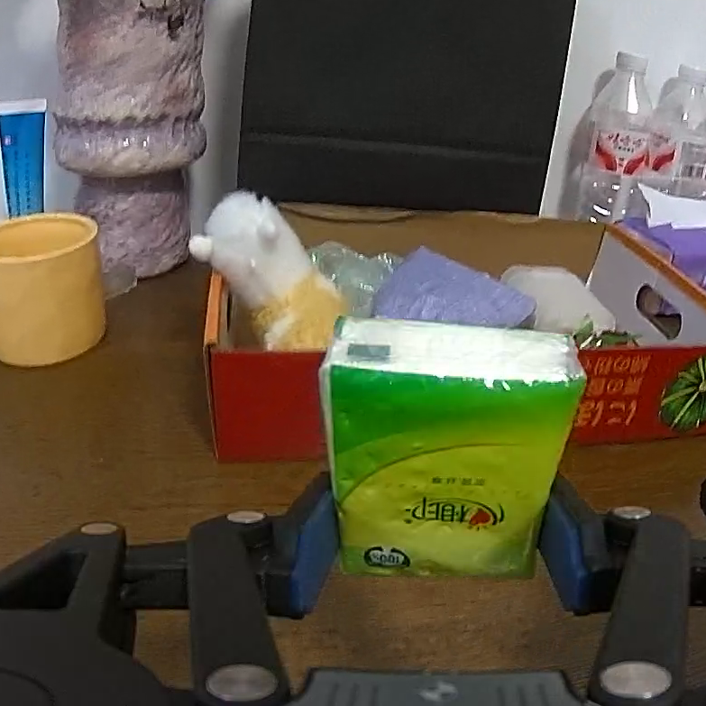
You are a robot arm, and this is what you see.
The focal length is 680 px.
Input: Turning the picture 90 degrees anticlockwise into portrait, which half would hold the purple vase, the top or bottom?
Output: bottom
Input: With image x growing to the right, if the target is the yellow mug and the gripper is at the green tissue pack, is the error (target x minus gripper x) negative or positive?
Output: negative
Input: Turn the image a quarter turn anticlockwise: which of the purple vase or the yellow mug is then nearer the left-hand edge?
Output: the purple vase
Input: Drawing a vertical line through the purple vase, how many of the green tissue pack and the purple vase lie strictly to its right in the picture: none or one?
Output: one
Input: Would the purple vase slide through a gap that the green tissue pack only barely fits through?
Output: no
